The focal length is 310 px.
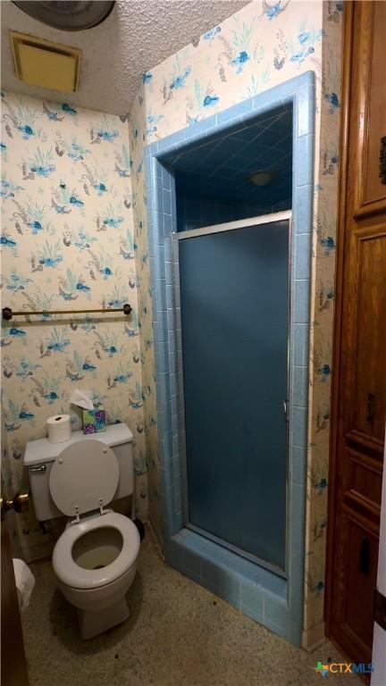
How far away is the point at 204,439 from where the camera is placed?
5.46 feet

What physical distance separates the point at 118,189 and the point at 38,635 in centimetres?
222

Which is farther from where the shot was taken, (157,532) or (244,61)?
(157,532)

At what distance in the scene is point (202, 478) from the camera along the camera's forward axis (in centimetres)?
171

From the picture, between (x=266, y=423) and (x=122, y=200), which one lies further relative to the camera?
(x=122, y=200)

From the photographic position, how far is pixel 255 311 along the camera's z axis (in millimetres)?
1372

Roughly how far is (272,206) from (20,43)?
5.90 ft

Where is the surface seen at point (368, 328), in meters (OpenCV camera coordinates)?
(0.60, -0.05, 1.05)

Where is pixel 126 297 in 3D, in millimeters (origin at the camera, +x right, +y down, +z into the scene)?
(-397, -269, 1844)

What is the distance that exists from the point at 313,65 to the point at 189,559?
84.9 inches

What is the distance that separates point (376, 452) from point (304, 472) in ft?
0.87

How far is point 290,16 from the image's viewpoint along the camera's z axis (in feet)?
3.31

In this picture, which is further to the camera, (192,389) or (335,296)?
(192,389)

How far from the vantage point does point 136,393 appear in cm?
193

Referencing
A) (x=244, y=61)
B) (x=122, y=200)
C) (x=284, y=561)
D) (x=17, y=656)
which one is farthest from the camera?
(x=122, y=200)

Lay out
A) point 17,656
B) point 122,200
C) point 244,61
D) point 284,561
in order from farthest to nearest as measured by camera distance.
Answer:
point 122,200
point 284,561
point 244,61
point 17,656

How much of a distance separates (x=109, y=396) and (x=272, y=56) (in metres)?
1.71

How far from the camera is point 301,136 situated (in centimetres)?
102

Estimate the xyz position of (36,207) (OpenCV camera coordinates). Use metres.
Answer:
(-0.81, -0.70, 1.59)

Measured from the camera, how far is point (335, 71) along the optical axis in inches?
40.0

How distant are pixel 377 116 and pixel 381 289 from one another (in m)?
0.53

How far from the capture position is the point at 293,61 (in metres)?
1.02

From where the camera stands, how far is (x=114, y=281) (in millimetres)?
1807
